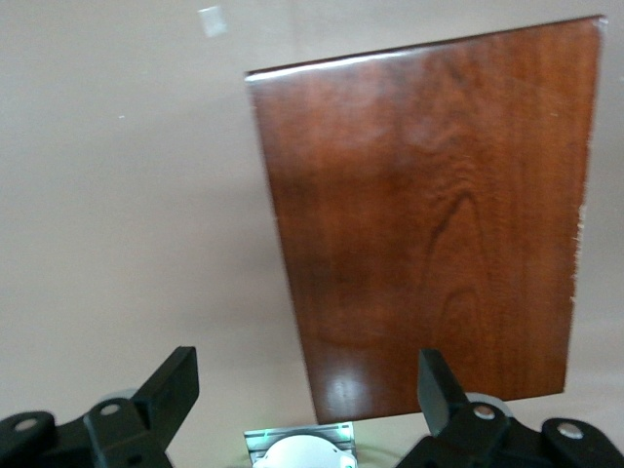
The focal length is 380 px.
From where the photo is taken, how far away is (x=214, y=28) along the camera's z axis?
1.456 ft

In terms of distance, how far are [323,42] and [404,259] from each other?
291mm

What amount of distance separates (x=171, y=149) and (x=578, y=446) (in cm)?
50.5

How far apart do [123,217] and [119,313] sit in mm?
160

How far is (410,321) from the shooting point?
34.7 cm

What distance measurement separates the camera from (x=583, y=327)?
0.609m

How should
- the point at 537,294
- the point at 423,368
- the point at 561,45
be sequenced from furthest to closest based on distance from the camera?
the point at 537,294
the point at 561,45
the point at 423,368

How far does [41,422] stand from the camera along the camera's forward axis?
0.103 metres

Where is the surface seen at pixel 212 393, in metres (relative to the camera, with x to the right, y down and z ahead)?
(-0.176, 0.266, 0.644)

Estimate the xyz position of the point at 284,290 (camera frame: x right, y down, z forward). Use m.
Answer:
(-0.046, 0.078, 0.571)

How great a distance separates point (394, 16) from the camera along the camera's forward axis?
1.452 ft

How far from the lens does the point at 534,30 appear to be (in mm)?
264

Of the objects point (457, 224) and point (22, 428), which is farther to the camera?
point (457, 224)

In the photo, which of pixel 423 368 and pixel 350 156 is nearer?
pixel 423 368

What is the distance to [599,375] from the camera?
2.116 ft

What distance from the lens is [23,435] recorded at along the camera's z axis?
9.8 cm

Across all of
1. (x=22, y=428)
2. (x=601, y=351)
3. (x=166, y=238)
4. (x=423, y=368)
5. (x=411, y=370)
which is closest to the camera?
(x=22, y=428)

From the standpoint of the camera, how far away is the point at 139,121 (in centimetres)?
48.1

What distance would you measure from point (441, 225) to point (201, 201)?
0.335m

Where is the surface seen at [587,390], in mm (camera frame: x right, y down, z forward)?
(477, 267, 656)

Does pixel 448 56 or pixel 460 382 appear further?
pixel 460 382

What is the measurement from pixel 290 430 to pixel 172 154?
0.512m

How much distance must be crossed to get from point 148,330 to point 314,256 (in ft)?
1.309
